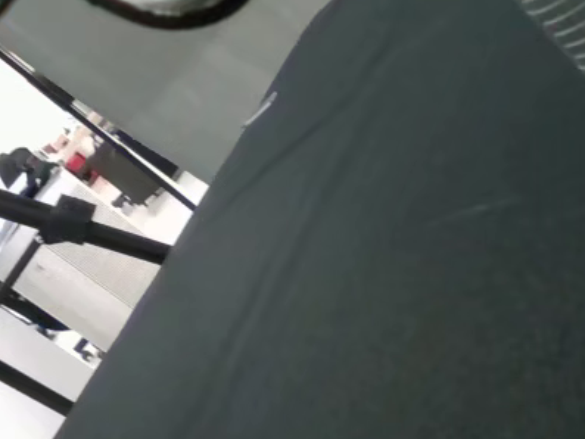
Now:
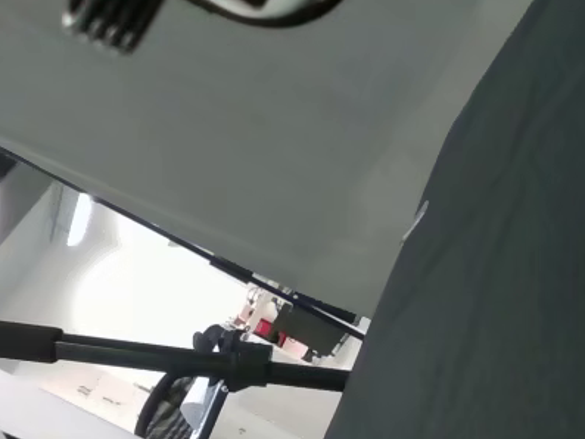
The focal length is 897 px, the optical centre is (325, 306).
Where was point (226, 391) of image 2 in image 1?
[40, 241]
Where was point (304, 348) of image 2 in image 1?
[116, 192]
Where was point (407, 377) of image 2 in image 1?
[229, 272]
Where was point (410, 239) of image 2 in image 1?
[252, 127]
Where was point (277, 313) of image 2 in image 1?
[94, 150]
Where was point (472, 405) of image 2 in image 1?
[287, 320]
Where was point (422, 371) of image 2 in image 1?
[244, 271]
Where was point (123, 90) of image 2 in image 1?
out of view
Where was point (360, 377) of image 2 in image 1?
[180, 257]
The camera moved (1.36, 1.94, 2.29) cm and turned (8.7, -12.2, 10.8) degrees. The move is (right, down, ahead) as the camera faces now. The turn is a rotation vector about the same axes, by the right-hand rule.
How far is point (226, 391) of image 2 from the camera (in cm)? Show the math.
In image 1: (40, 241)
Lens distortion: small
Corrected for the turn = (40, 241) rotated by (-8.7, 12.2, -10.8) degrees = (244, 412)
Shift in y = 412 - 391 = 21 px
Pixels from centre = 412 - 306 = 106 px
Depth = (focal length · move down - pixels from centre · move ahead) / shift = (897 · 1.94 - 106 · 2.29) / 21 = (1740.18 - 242.74) / 21 = 1497.44 / 21 = 71.3 cm
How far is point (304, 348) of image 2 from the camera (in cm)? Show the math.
In image 1: (116, 192)
Lens distortion: small
Corrected for the turn = (116, 192) rotated by (-8.7, 12.2, -10.8) degrees = (306, 352)
Shift in y = 352 - 348 = 4 px, too small to triangulate
Estimated depth ≈ 502.2 cm
